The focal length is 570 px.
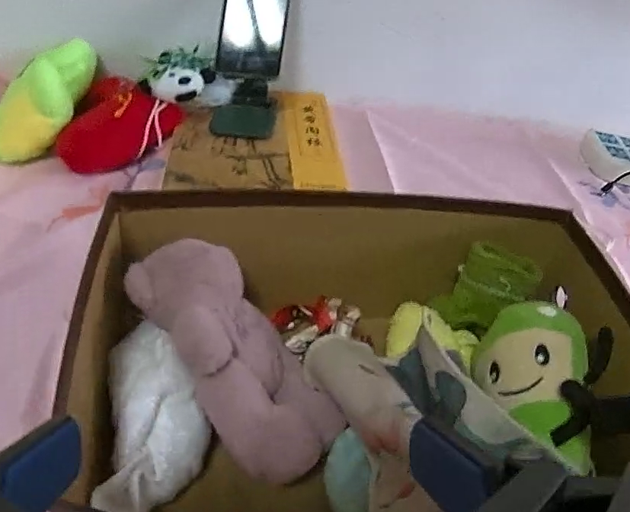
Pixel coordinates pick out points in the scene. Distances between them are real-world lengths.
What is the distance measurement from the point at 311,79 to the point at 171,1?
20.6cm

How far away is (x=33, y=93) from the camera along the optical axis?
0.509 m

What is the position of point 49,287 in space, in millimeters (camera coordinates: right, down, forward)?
(-218, 25, 430)

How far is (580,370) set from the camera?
0.322 m

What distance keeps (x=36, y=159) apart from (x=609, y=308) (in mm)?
564

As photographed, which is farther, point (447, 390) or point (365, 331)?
point (365, 331)

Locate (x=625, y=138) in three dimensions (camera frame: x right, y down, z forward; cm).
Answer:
(45.8, -17.5, 72.9)

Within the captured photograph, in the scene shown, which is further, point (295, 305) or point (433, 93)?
point (433, 93)

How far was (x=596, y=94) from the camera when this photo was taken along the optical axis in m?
0.743

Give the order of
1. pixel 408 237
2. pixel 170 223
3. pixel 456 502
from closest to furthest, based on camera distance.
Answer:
pixel 456 502 → pixel 170 223 → pixel 408 237

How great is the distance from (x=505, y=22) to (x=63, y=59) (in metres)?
0.552

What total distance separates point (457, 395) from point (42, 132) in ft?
1.583

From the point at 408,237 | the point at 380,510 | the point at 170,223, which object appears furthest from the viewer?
the point at 408,237

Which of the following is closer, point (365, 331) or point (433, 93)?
point (365, 331)

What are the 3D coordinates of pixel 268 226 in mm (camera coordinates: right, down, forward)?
(-30, -19, 373)

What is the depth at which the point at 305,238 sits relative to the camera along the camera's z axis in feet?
1.255

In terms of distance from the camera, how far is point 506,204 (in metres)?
0.386

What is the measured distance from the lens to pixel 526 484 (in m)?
0.086

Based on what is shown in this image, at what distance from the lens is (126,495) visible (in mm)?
260

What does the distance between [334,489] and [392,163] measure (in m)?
0.415

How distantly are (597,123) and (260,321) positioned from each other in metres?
0.681

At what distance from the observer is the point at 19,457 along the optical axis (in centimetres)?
10.4

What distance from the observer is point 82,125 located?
0.553m
